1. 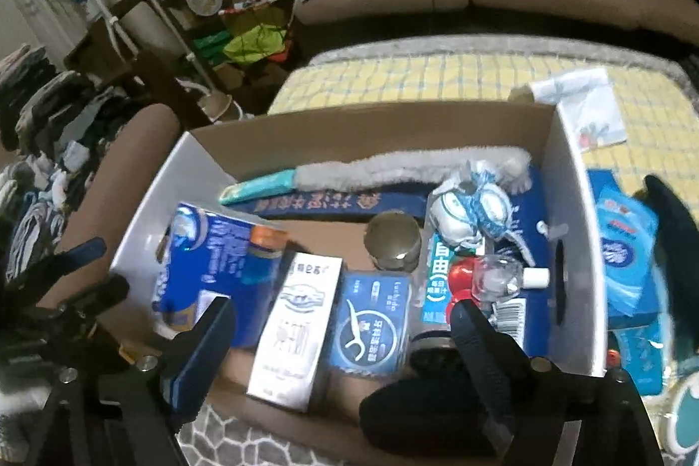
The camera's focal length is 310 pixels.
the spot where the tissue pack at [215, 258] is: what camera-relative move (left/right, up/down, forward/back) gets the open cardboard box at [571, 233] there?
left by 24 centimetres / down by 2 centimetres / forward by 4 centimetres
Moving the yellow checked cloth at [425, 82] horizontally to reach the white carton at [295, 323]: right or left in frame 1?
left
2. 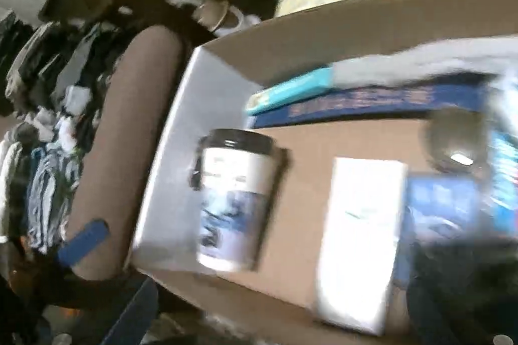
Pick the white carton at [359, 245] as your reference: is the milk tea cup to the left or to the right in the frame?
left
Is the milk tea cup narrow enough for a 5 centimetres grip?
no
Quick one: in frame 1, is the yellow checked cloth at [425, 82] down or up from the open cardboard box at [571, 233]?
up
